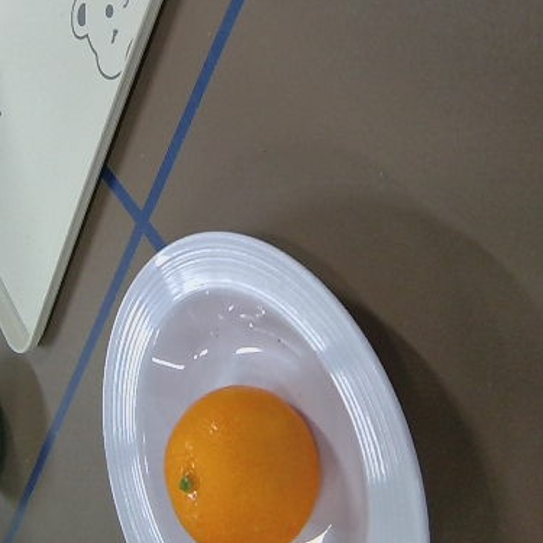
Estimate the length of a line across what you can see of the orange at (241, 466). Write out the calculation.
Real size ≈ 7.1 cm
Endpoints: (165, 466), (319, 466)
Size in the image = 319 - 165 = 154 px
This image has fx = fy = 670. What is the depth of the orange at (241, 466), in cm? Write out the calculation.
Distance from the camera = focal length × real size / size in the image = 670 × 7.1 / 154 = 30.9 cm
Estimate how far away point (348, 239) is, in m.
0.31
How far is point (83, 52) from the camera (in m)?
0.49
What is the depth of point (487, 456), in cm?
25.4
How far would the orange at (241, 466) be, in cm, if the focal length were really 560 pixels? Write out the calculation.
Distance from the camera = focal length × real size / size in the image = 560 × 7.1 / 154 = 25.8 cm
